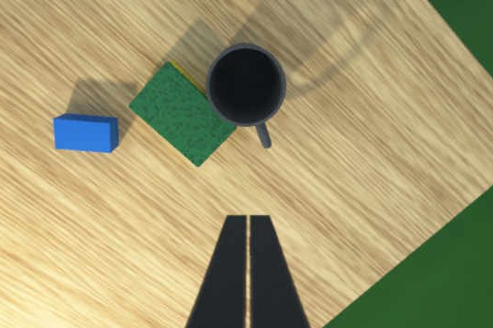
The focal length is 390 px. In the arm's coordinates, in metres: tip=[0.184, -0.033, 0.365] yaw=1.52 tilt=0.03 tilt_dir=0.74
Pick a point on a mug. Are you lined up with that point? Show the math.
Mug: pixel (246, 87)
Spot straight below the gripper: (242, 95)
Error right in the image ~ 0.006 m
Error up in the image ~ 0.008 m
Image right, in the arm's axes = (cos(yaw), sin(yaw)) = (cos(1.52), sin(1.52)) = (0.051, 0.999)
Image up, in the arm's axes = (-sin(yaw), cos(yaw)) = (-0.999, 0.051)
Move = error right * image right + error up * image up = 0.006 * (0.051, 0.999) + 0.008 * (-0.999, 0.051) = (-0.008, 0.006) m
Target = tip + move = (0.184, -0.033) + (-0.008, 0.006) = (0.176, -0.027) m
Length of the move = sqrt((-0.008)**2 + 0.006**2) = 0.010 m
Lined up (within 0.02 m)? 0.010 < 0.02, so yes
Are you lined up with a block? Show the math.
Block: pixel (86, 132)
Spot straight below the gripper: (242, 95)
Error right in the image ~ -0.174 m
Error up in the image ~ -0.039 m
Image right, in the arm's axes = (cos(yaw), sin(yaw)) = (cos(1.52), sin(1.52)) = (0.051, 0.999)
Image up, in the arm's axes = (-sin(yaw), cos(yaw)) = (-0.999, 0.051)
Move = error right * image right + error up * image up = -0.174 * (0.051, 0.999) + (-0.039) * (-0.999, 0.051) = (0.030, -0.176) m
Target = tip + move = (0.184, -0.033) + (0.030, -0.176) = (0.214, -0.209) m
Length of the move = sqrt(0.030**2 + (-0.176)**2) = 0.179 m
Lined up (within 0.02 m)? 0.179 >= 0.02, so no
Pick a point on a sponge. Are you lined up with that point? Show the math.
Sponge: pixel (182, 113)
Spot straight below the gripper: (242, 95)
Error right in the image ~ -0.066 m
Error up in the image ~ -0.017 m
Image right, in the arm's axes = (cos(yaw), sin(yaw)) = (cos(1.52), sin(1.52)) = (0.051, 0.999)
Image up, in the arm's axes = (-sin(yaw), cos(yaw)) = (-0.999, 0.051)
Move = error right * image right + error up * image up = -0.066 * (0.051, 0.999) + (-0.017) * (-0.999, 0.051) = (0.014, -0.067) m
Target = tip + move = (0.184, -0.033) + (0.014, -0.067) = (0.198, -0.100) m
Length of the move = sqrt(0.014**2 + (-0.067)**2) = 0.068 m
Lined up (within 0.02 m)? 0.068 >= 0.02, so no
